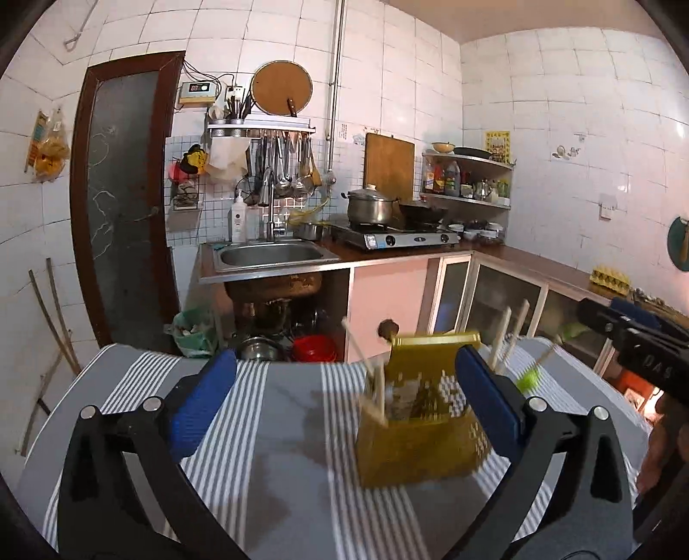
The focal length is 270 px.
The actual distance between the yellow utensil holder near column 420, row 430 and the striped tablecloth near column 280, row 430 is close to 0.20m.
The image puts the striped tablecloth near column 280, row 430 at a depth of 0.30m.
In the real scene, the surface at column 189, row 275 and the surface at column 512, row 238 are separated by 2.28m, point to point.
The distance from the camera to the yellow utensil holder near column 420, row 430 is 0.19m.
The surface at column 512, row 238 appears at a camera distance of 1.81m.
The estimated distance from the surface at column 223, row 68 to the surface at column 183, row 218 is 0.88m.
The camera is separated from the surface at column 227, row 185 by 1.29m.
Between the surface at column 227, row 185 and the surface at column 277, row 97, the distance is 0.58m.
